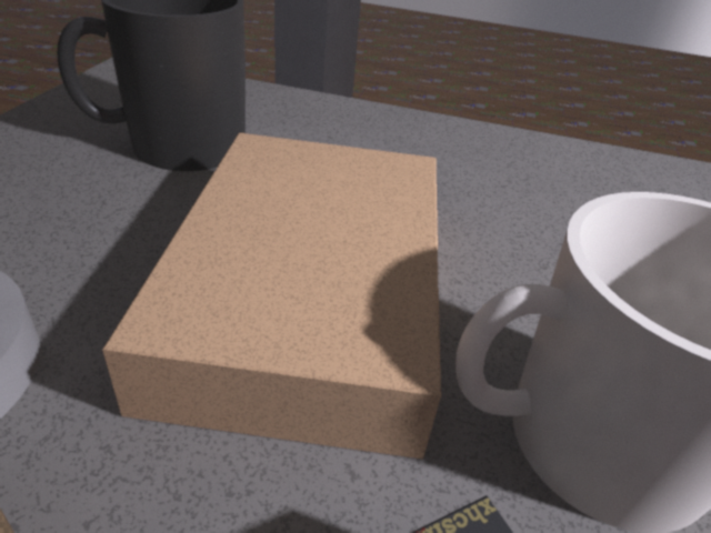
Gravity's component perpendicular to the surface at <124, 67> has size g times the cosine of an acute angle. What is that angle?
89 deg
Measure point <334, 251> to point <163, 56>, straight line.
171 mm
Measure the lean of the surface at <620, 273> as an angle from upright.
4 deg
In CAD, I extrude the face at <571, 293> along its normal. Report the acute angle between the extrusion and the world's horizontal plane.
2 deg
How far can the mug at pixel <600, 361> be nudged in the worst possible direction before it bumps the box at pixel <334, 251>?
6 mm
